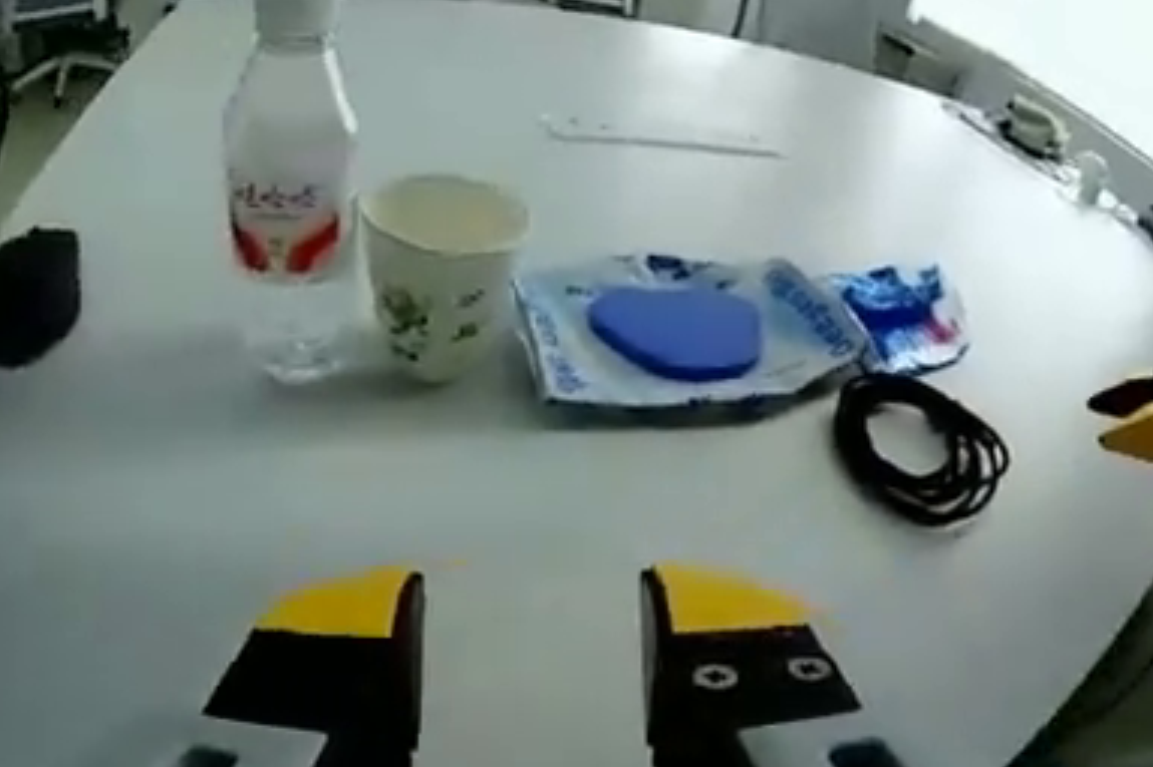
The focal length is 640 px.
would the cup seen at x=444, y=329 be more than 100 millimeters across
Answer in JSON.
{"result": false}
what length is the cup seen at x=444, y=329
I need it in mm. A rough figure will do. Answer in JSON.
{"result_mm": 91}
